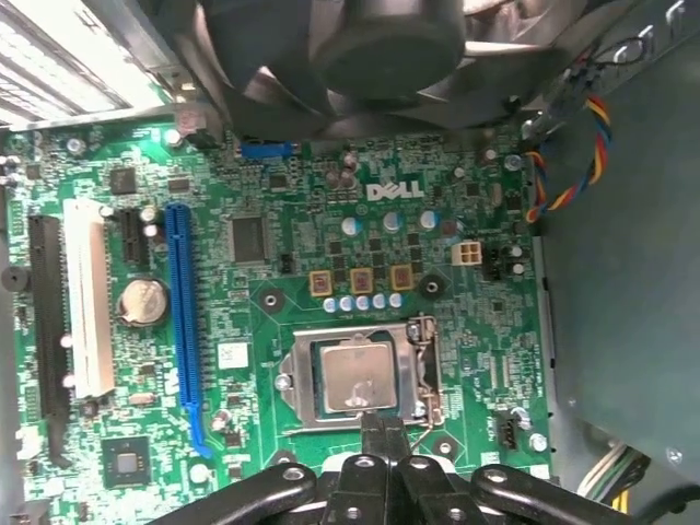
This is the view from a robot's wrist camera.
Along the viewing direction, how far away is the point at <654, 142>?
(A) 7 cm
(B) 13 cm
B

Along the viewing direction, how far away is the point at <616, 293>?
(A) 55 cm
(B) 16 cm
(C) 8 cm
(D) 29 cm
B

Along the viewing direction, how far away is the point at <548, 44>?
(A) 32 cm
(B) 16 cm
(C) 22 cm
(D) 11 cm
D

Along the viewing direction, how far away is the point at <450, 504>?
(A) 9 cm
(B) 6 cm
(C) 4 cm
A

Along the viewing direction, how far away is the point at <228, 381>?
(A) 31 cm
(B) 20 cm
B

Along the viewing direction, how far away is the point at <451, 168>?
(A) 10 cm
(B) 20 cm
B

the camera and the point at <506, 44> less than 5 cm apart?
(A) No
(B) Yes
A

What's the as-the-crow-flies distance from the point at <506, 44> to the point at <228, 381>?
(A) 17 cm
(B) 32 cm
A

